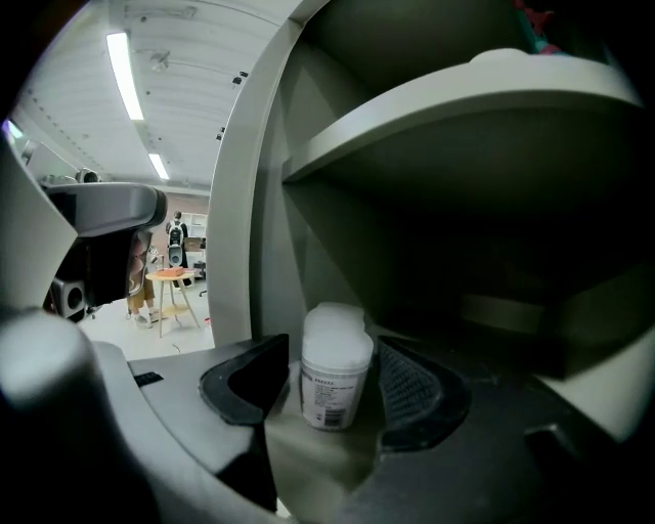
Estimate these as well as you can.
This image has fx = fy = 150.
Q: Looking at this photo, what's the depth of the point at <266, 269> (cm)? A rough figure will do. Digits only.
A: 13
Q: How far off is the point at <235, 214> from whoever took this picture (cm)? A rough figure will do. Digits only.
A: 8
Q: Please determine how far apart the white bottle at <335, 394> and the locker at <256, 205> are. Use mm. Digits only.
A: 144
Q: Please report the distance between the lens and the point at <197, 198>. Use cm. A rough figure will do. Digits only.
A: 355
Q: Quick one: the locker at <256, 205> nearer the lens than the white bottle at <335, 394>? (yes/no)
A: no
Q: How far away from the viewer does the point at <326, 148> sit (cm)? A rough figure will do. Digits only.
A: 8
